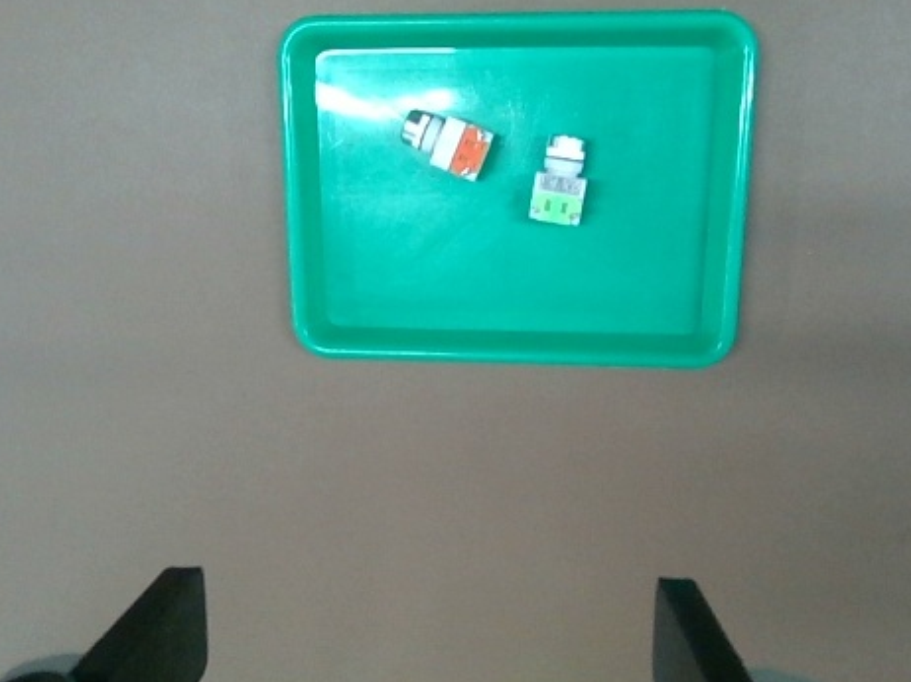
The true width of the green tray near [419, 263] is 33.4 cm.
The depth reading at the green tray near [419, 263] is 60.0 cm.
